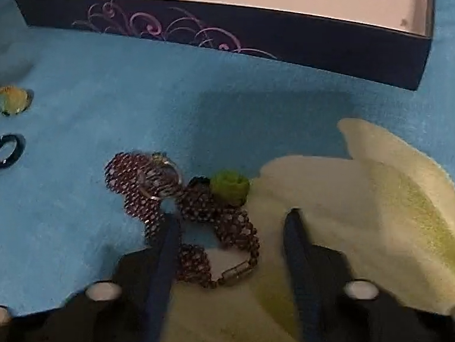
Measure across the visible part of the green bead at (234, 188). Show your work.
Real size ≈ 1.5 cm
Opposite edges: (210, 180), (248, 193)
Apparent size = √((248 - 210)² + (193 - 180)²) = 40 px
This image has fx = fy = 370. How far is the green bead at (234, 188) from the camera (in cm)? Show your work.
Depth = focal length × real size / apparent size = 370 × 1.5 / 40 = 13.9 cm
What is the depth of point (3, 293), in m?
0.121
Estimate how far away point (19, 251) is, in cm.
13.4
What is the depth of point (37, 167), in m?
0.164
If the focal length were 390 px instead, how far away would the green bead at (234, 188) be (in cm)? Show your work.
Depth = focal length × real size / apparent size = 390 × 1.5 / 40 = 14.6 cm
